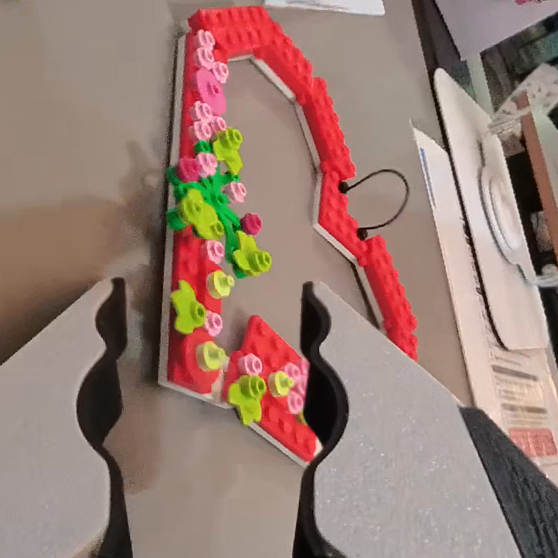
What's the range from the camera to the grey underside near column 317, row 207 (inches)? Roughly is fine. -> 10 in or so.
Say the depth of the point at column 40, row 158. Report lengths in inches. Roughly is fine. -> I'd say 6 in.
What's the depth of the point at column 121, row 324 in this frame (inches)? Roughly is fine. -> It's about 5 in away.
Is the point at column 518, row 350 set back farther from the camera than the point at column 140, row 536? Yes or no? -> yes
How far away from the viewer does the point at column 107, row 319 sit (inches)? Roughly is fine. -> Depth: 5 in.
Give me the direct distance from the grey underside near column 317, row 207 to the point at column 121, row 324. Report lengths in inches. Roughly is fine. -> approx 6 in
